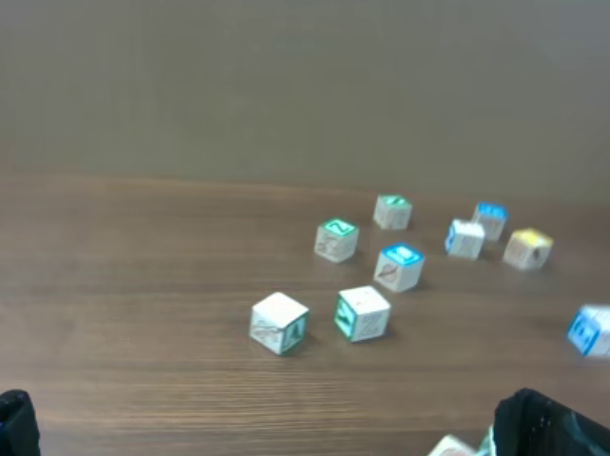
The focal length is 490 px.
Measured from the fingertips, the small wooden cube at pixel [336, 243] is 37.7 centimetres away.
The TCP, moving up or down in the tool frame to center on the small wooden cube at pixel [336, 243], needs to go 13.3 centimetres down.
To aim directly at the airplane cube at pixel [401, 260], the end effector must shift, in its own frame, down.
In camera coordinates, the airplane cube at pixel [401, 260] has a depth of 43.4 centimetres.
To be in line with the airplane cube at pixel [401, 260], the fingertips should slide 11.2 centimetres to the right.
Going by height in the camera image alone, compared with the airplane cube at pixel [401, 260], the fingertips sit lower.
